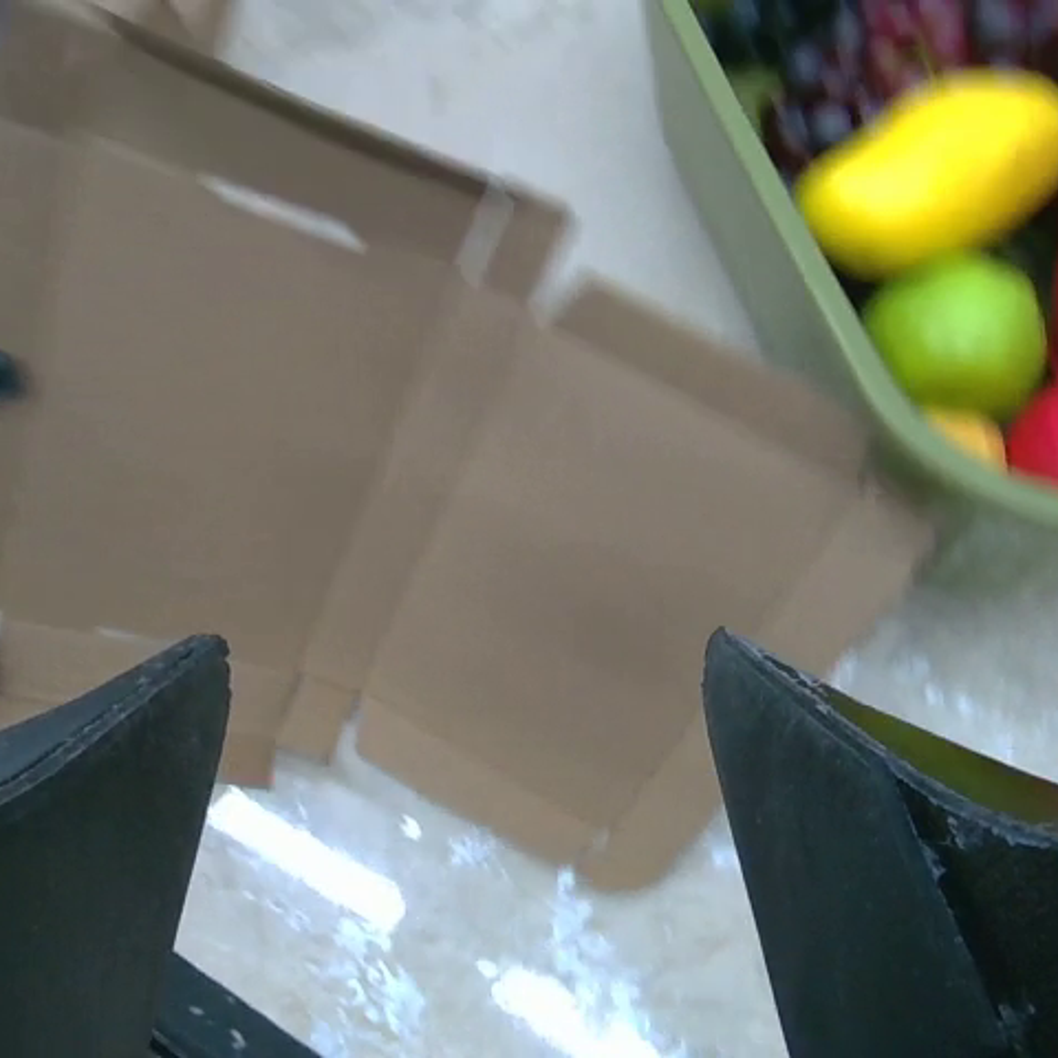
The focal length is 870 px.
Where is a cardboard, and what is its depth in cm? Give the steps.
Pixel: (307, 435)
Edges: (25, 365), (897, 594)
Apparent size = sqrt((897 - 25)^2 + (594 - 365)^2) = 902 px
Physical size ≈ 31.6 cm
Depth = focal length * physical size / apparent size = 870 * 31.6 / 902 = 30.5 cm
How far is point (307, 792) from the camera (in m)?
0.430
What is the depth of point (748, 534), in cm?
31.2
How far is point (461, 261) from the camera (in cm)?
30.4
